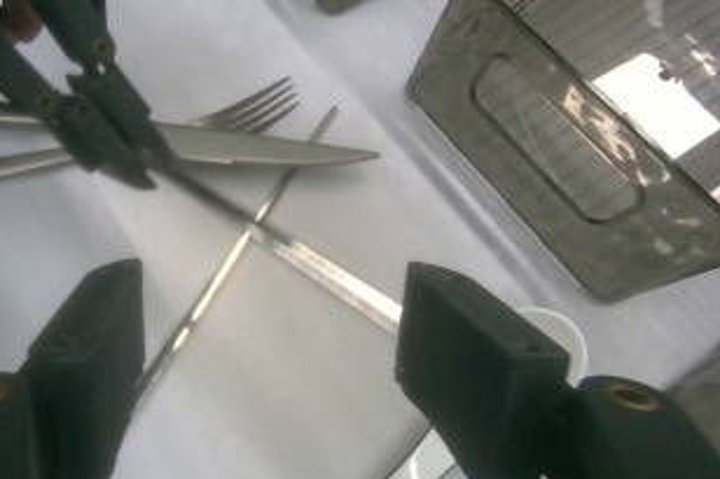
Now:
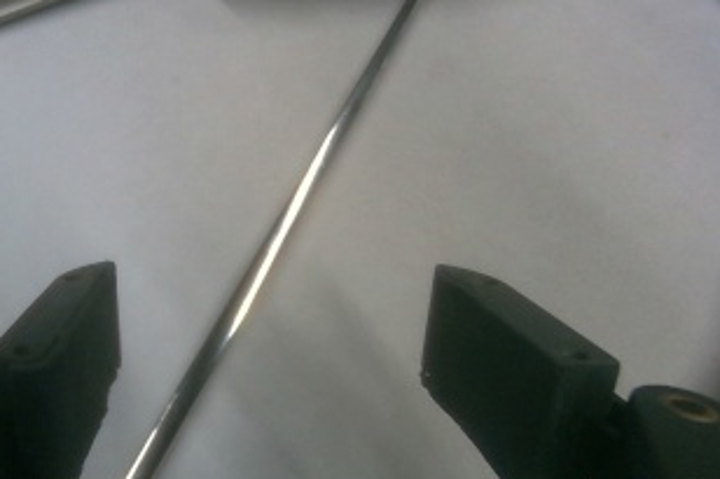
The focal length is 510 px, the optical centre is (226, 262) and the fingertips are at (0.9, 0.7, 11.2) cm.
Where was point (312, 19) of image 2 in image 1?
[222, 189]
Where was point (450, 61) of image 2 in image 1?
[303, 220]
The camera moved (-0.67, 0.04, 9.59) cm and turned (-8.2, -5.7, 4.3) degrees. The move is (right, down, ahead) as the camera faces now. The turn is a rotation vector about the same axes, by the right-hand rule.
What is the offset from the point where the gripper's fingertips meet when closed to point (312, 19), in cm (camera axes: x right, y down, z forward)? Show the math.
Match in image 1: (222, 189)
Lens distortion: small
Corrected for the turn = (222, 189) rotated by (8.2, 5.7, -4.3) degrees = (265, 111)
Shift in y = 111 - 19 = 92 px
Pixels from centre = 111 - 262 = -151 px
Depth = (focal length · move down - pixels from centre · move ahead) / shift = (510 · 0.04 - (-151) · 9.59) / 92 = (20.4 - (-1448.09)) / 92 = 1468.49 / 92 = 16.0 cm
Right of the camera = (x - centre x) · depth / focal length = (312 - 226) · 16.0 / 510 = 2.7 cm
Down from the camera = (y - centre y) · depth / focal length = (19 - 262) · 16.0 / 510 = -7.6 cm
Offset = (right, down, depth) - fingertips = (2.7, -7.6, 16.0) - (0.9, 0.7, 11.2) = (1.8, -8.3, 4.8) cm
Between the fingers? no
